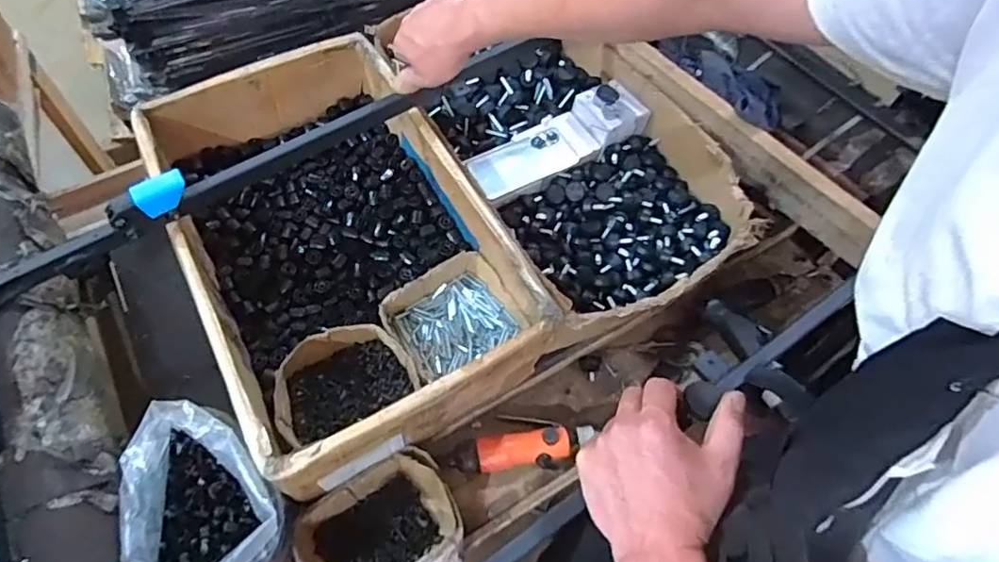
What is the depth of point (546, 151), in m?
0.846
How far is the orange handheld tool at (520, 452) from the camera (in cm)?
73.7
